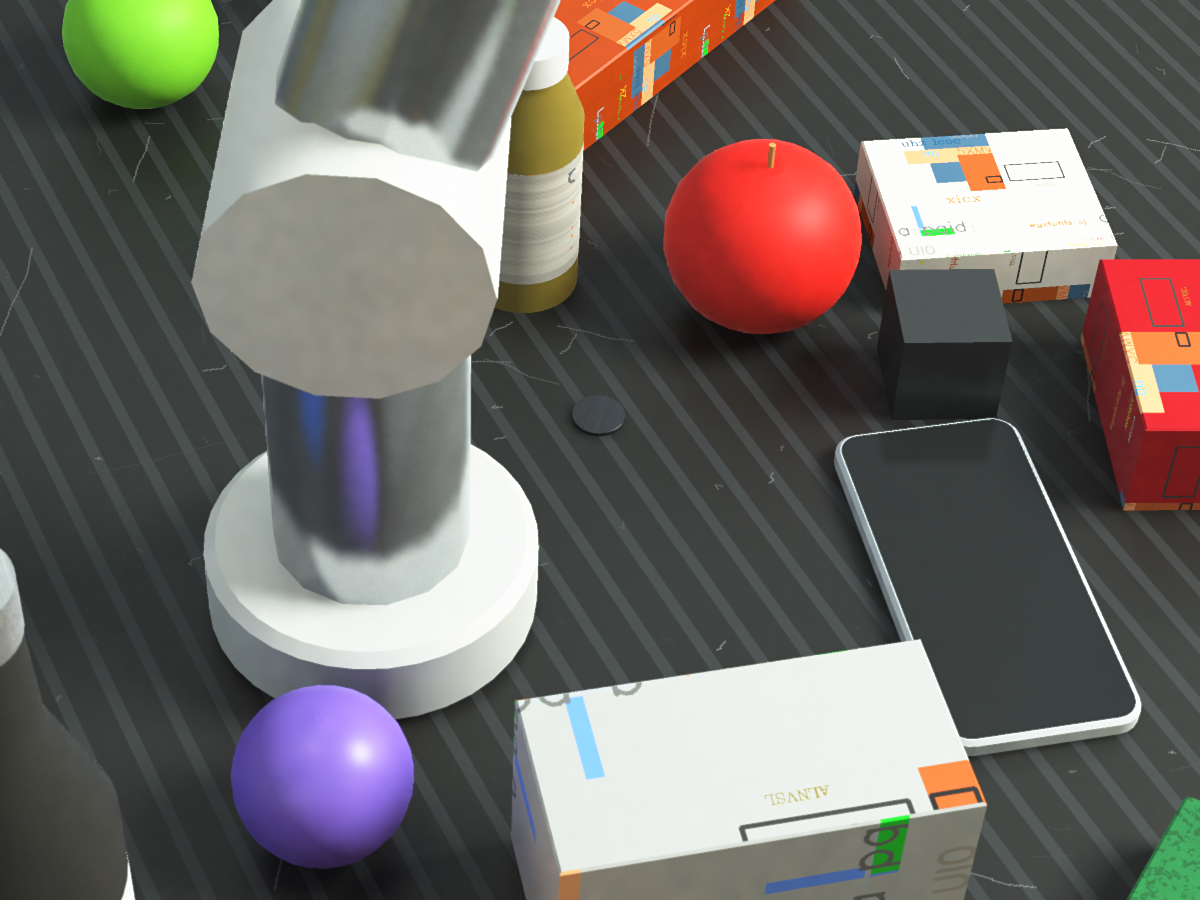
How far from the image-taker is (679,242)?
0.96 m

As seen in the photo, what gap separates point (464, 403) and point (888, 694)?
0.16 metres

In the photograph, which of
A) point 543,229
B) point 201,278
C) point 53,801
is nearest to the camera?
point 53,801

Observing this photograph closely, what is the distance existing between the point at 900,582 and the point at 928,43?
32.5cm

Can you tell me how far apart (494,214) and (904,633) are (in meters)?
0.24

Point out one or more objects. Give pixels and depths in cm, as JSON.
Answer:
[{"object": "box", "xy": [749, 785], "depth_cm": 75.2}, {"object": "coin", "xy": [598, 415], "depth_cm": 95.5}]

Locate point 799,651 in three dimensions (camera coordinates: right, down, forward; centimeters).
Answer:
(6.9, 6.9, 88.2)

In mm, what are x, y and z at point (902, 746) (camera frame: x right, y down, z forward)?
(90, 88, 765)

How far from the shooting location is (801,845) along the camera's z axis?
0.74 metres

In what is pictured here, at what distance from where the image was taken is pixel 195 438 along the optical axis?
94.1 centimetres

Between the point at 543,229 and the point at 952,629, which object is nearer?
the point at 952,629

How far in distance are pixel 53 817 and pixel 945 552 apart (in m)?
0.38

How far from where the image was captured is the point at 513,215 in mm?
960

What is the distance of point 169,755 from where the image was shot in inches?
33.09

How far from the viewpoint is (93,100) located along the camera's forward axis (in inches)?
42.35

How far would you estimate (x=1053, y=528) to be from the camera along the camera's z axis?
0.92m

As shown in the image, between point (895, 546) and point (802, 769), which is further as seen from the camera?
point (895, 546)

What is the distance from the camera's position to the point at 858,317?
1001 mm
